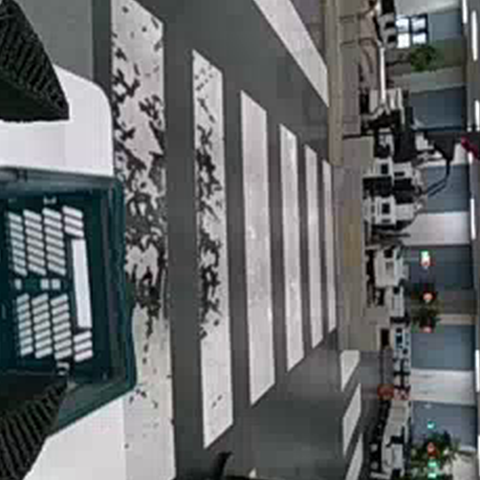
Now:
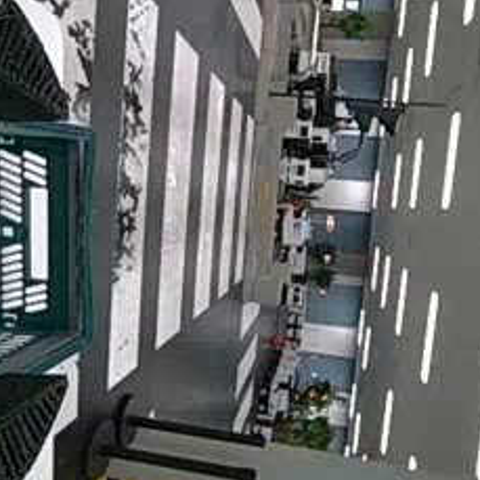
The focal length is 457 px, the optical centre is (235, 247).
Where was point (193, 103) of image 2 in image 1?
[266, 156]
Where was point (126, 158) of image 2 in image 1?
[204, 215]
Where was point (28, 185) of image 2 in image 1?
[69, 238]
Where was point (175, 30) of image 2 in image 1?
[240, 91]
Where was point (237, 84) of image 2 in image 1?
[308, 133]
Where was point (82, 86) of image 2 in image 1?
[156, 154]
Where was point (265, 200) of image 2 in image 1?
[351, 242]
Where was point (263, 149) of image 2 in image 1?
[343, 192]
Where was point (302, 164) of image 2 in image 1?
[387, 202]
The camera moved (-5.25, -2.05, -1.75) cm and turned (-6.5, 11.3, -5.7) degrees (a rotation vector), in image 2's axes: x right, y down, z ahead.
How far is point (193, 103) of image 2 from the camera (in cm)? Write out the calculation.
Same point in image 1: (266, 156)
Lens distortion: small
Corrected for the turn = (266, 156) rotated by (6.5, -11.3, 5.7) degrees = (187, 99)
Parallax in x = 187 - 193 = -6 px, too small to triangulate
Depth ≈ 361.3 cm
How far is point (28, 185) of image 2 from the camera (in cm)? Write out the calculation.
Same point in image 1: (69, 238)
Lens distortion: small
Corrected for the turn = (69, 238) rotated by (6.5, -11.3, 5.7) degrees = (-40, 159)
Parallax in x = -40 - 28 = -68 px
Pixels from centre = -40 - 235 = -275 px
Depth = (focal length × move right - pixels from centre × move ahead) / parallax = (457 × (-5.25) - (-275) × (-1.75)) / (-68) = (-2399.25 - 481.25) / (-68) = -2880.5 / (-68) = 42.4 cm
